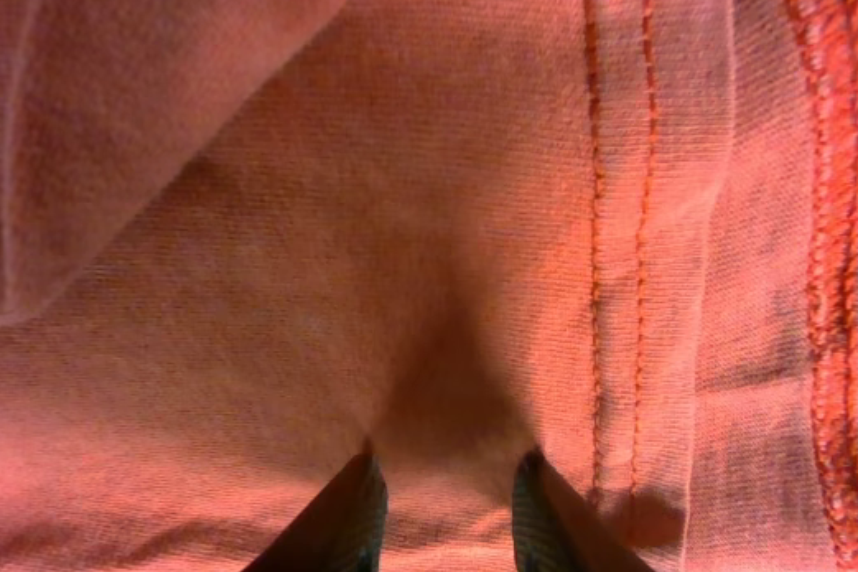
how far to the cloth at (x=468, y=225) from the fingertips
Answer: The fingertips are 1.9 in from the cloth at (x=468, y=225).
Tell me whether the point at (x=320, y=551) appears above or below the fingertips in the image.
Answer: The point at (x=320, y=551) appears below the fingertips in the image.
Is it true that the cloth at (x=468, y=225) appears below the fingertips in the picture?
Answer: No.
